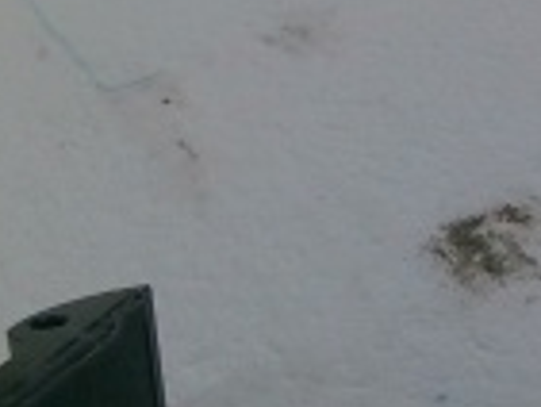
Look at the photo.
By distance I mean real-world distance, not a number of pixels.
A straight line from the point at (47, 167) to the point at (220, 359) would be 2.3 inches long.
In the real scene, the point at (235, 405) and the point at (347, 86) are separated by 3.1 inches, point to point.
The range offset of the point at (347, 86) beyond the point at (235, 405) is 1.9 inches.
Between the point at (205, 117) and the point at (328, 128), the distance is 1.0 inches.
